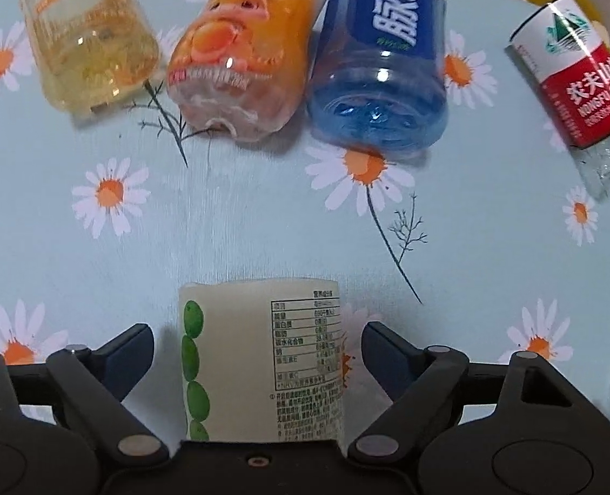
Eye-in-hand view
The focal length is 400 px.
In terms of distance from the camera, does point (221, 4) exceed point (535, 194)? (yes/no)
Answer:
No.
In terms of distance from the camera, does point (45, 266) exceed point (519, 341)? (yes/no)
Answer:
No.
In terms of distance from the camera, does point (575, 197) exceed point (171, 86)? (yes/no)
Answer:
Yes.
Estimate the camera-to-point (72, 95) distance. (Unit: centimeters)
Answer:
16.0 cm.
